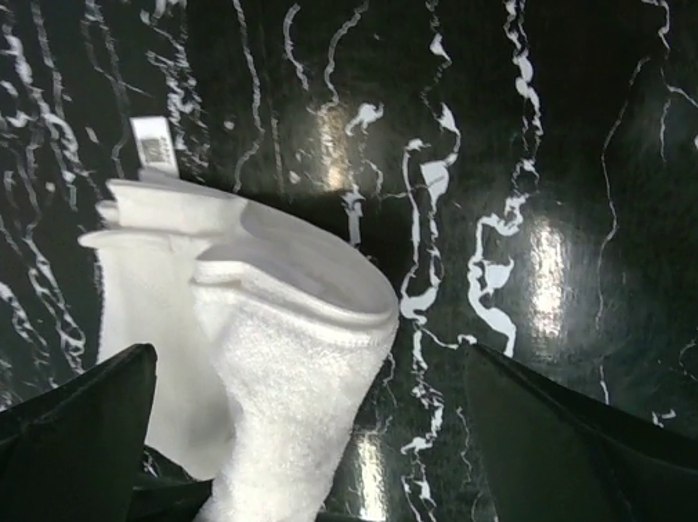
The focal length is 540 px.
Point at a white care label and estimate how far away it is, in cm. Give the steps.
Location: (151, 130)
Edges: (148, 117), (160, 169)
Span in the image = √((160 - 148)² + (169 - 117)²) = 53 px
Actual span ≈ 3.2 cm
Distance = focal length × actual span / span in the image = 540 × 3.2 / 53 = 32.6 cm
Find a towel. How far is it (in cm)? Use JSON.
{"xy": [268, 319], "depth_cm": 24.8}
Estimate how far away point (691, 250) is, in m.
0.25
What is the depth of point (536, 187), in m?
0.27
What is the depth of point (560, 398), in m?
0.10
